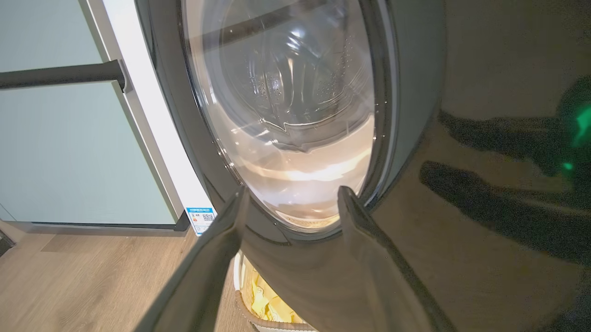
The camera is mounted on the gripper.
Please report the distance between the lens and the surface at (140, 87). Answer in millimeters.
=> That's 389 mm.
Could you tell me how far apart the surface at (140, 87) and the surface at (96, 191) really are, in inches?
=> They're about 12.7 in apart.
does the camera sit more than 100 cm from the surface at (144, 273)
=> no
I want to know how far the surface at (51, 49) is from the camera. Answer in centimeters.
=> Maybe 34.4 cm.
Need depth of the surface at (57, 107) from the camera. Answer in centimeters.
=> 40.4 cm.
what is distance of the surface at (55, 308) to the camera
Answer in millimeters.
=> Approximately 521 mm.
